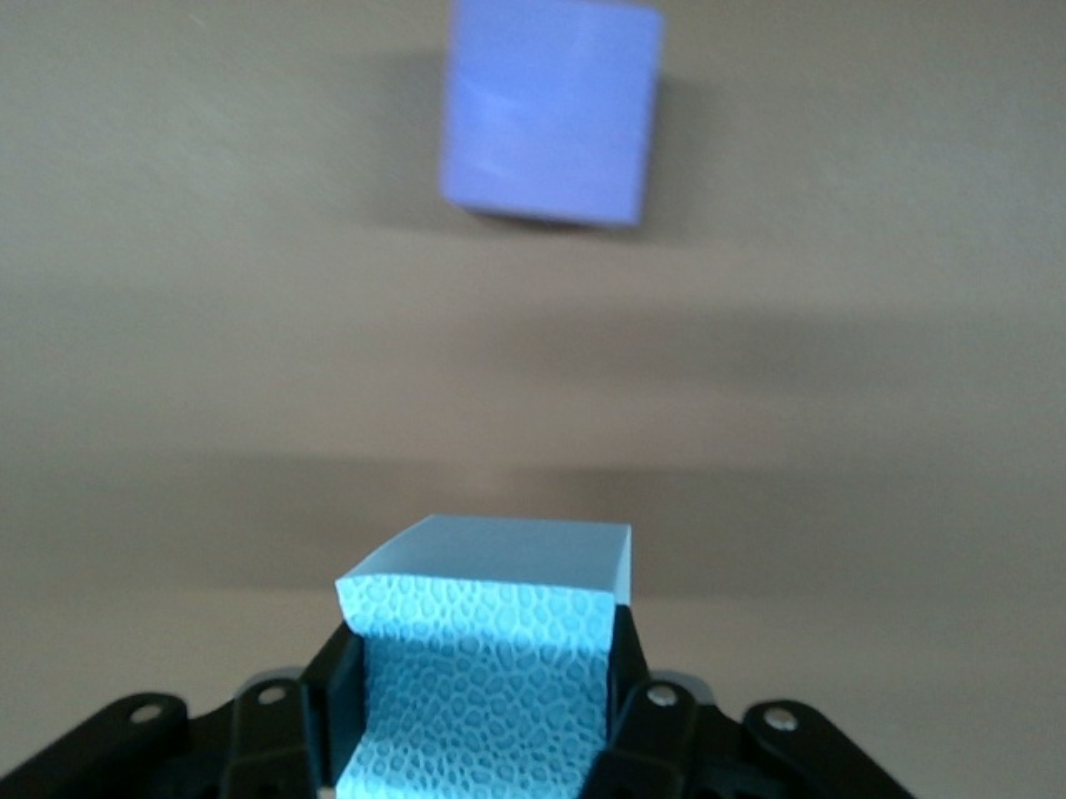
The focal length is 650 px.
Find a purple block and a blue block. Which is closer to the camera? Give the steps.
Purple block: pixel (553, 109), depth ≈ 19.4 cm
Blue block: pixel (498, 658), depth ≈ 13.6 cm
Compare the depths: 13.6 < 19.4
Closer to the camera: blue block
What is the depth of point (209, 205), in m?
0.251
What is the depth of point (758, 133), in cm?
25.2
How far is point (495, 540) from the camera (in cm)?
17.2
